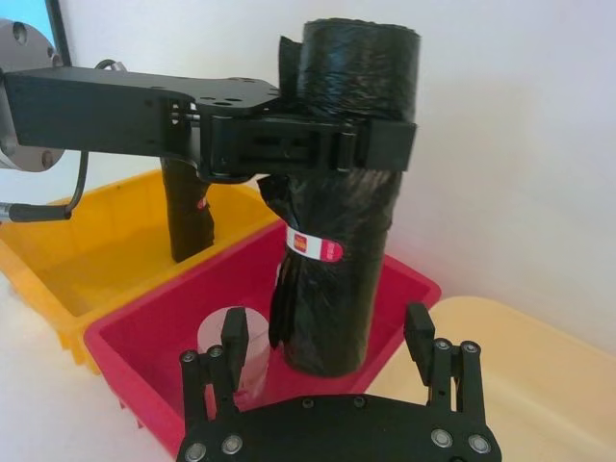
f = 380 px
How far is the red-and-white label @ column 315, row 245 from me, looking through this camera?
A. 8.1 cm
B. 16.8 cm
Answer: B.
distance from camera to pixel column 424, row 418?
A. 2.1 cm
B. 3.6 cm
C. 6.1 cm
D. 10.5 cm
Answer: D.
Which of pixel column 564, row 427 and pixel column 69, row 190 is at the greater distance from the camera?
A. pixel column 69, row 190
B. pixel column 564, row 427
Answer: A.
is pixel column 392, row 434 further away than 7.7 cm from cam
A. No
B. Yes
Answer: B.
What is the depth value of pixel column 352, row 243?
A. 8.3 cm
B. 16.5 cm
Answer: B.
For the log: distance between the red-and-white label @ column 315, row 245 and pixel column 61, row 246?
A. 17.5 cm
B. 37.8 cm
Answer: B.
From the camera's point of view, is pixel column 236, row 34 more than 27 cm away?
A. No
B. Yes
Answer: B.
